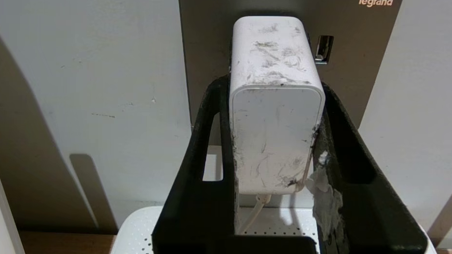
With x growing to the right, is centre_x minus the square grey metallic wall socket's x less than zero?
yes
If you swept your gaze across the photo from one side edge to the other, which edge, left or right, should you start from to reach the square grey metallic wall socket as late as possible?
left
